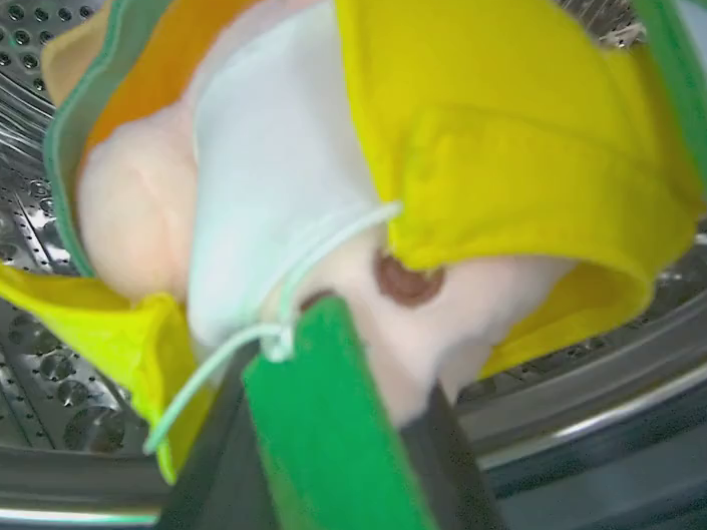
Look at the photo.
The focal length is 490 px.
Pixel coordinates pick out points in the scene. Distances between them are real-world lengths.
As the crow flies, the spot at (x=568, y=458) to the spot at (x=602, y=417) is 1.3 cm.
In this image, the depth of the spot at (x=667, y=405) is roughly 11.7 cm.
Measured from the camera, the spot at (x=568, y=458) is 12.2 cm away.
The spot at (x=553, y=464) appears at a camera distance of 12.3 cm.
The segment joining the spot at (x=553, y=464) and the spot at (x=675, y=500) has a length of 2.6 cm.
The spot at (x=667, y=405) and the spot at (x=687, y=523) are 2.5 cm apart.
